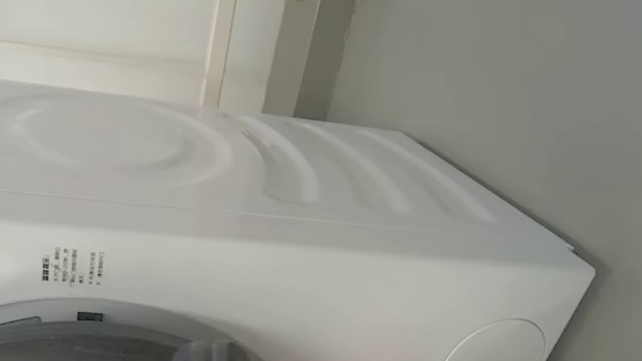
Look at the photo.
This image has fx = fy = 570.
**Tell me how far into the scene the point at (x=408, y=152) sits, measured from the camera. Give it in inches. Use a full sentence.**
From the viewpoint of this photo, the point at (x=408, y=152) is 28.9 inches away.

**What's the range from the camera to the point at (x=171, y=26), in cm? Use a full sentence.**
The range from the camera to the point at (x=171, y=26) is 110.6 centimetres.

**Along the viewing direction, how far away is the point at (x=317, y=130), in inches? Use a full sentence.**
The distance between the lens and the point at (x=317, y=130) is 29.2 inches.

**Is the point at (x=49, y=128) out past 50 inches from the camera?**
No

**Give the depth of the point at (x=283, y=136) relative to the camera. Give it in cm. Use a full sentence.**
From the viewpoint of this photo, the point at (x=283, y=136) is 68.7 centimetres away.

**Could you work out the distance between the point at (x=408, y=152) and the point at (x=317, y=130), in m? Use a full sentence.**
The 3D distance between the point at (x=408, y=152) and the point at (x=317, y=130) comes to 0.112 metres.

